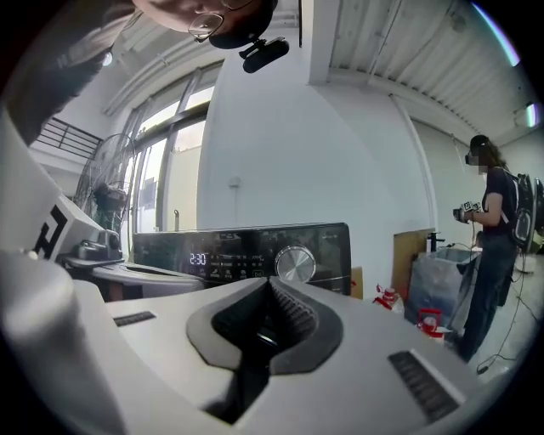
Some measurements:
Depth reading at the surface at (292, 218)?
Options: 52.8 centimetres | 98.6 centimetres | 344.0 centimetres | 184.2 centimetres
98.6 centimetres

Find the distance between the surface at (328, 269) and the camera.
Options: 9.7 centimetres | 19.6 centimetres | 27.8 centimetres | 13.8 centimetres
19.6 centimetres

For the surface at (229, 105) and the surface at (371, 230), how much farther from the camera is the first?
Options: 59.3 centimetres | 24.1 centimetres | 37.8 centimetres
24.1 centimetres

